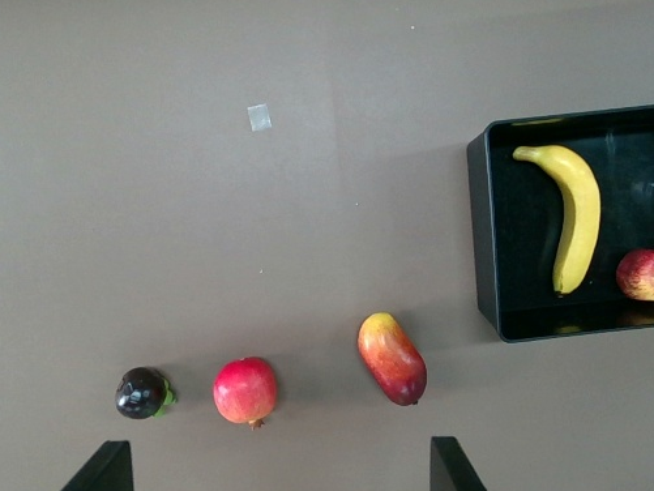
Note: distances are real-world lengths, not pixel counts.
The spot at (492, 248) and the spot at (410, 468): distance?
~32.5 cm

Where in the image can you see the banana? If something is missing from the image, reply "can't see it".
(573, 208)

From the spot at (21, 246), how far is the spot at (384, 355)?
~47.8 cm

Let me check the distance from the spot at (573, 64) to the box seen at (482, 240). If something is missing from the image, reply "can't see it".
~25.1 cm

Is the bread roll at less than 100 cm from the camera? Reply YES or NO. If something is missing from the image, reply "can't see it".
can't see it

